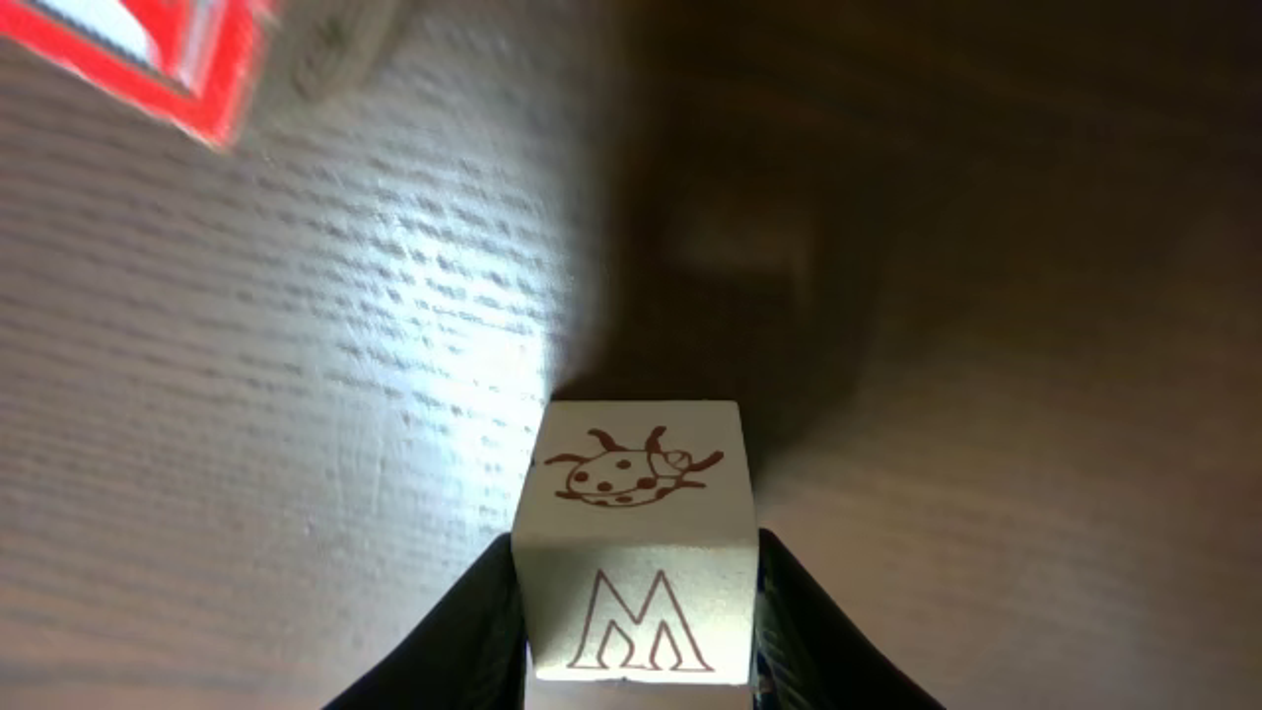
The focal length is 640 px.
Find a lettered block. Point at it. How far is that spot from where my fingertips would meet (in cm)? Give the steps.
Where the fingertips would meet: pixel (624, 587), depth ≈ 9.5 cm
Lettered block: pixel (633, 525), depth ≈ 8.0 cm
Forward = object depth - fingertip depth = 8.0 - 9.5 = -1.5 cm
Right of the fingertips ≈ 0.1 cm
Down from the fingertips ≈ -1.3 cm
Straight-line distance = sqrt(forward^2 + right^2 + down^2) = sqrt((-1.5)^2 + 0.1^2 + (-1.3)^2) = 2.0 cm
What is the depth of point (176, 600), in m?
0.134
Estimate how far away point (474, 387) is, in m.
0.104
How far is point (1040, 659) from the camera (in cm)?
13.1
